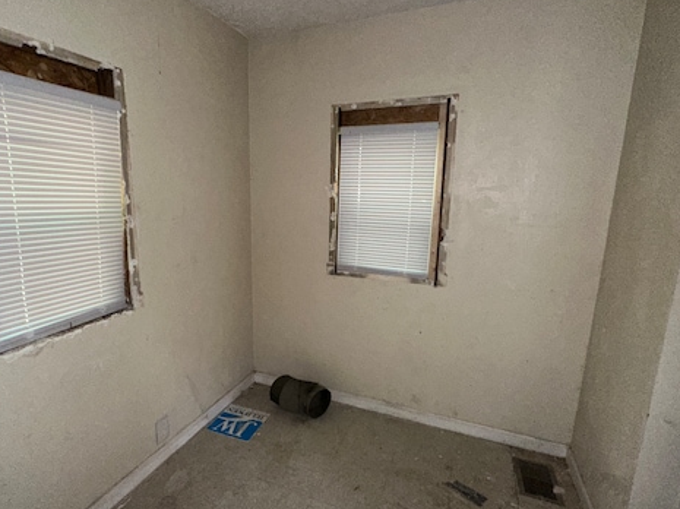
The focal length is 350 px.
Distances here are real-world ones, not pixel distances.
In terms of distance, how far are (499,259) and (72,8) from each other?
243cm

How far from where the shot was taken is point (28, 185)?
1.24 metres

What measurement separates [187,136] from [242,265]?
100 centimetres

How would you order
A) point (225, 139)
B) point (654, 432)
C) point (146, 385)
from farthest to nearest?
point (225, 139), point (146, 385), point (654, 432)

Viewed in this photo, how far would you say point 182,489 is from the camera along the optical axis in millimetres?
1745

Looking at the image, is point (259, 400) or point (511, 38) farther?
point (259, 400)

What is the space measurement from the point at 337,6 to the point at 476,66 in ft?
2.83

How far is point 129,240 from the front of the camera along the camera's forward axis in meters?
1.66

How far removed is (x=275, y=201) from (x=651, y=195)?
2016 millimetres

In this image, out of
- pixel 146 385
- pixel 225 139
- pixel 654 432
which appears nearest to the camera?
pixel 654 432

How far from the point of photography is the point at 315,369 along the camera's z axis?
106 inches

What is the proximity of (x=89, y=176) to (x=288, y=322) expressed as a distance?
5.50 feet

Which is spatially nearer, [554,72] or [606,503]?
[606,503]

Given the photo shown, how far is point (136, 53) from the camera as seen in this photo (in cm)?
162

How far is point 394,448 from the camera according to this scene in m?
2.20

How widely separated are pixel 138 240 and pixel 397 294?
1613 millimetres

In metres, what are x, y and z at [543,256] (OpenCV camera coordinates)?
(1.13, 0.02, 2.12)

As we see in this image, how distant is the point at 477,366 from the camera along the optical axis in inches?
91.1

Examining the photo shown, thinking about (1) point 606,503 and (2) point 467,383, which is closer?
(1) point 606,503

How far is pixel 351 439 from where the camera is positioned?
2250 mm

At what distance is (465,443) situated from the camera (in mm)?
2292

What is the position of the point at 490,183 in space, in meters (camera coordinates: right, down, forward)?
(0.85, -0.41, 2.14)

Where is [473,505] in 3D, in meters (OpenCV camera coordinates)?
(0.66, 1.28, 1.83)
